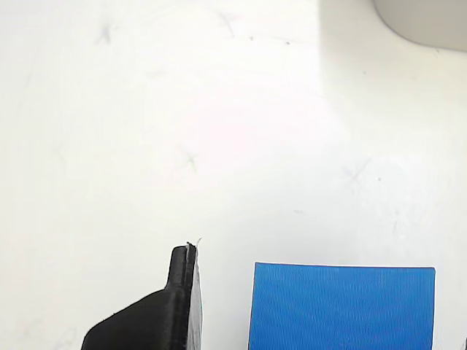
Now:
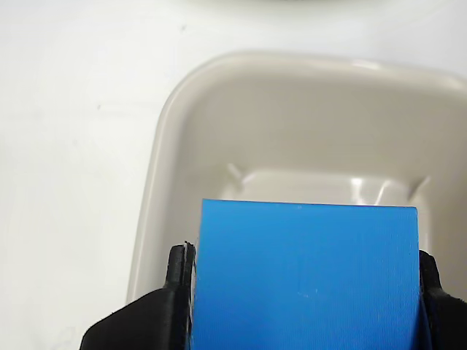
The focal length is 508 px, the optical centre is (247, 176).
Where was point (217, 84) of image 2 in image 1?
out of view
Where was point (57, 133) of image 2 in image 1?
out of view
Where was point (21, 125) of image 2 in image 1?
out of view
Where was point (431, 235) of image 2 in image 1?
out of view
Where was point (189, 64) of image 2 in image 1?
out of view
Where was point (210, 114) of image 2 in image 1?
out of view
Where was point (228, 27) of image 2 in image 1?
out of view
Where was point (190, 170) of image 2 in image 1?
out of view
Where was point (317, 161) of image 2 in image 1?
out of view
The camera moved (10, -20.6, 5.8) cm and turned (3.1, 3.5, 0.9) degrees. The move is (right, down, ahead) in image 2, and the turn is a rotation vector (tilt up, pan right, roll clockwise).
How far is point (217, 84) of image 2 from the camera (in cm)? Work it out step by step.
Match in image 1: out of view, so can't triangulate
Depth by eye ≈ 24.8 cm
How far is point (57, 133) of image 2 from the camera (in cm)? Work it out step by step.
Match in image 1: out of view, so can't triangulate
Depth by eye ≈ 35.6 cm
